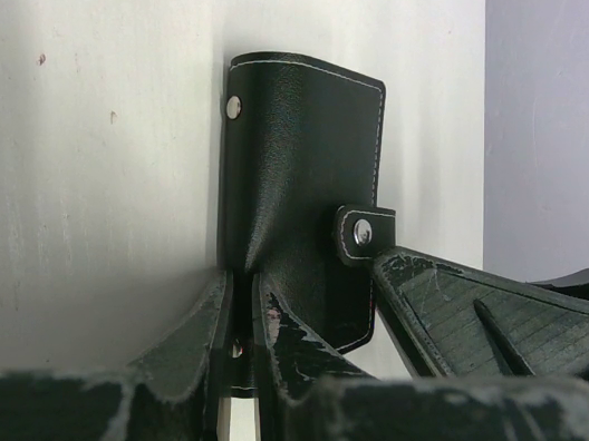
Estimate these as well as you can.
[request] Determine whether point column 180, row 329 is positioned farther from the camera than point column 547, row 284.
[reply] no
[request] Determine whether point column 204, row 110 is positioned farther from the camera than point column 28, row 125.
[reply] yes
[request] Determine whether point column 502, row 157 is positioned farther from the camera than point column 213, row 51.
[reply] yes
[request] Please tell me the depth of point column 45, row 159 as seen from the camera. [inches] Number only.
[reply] 4
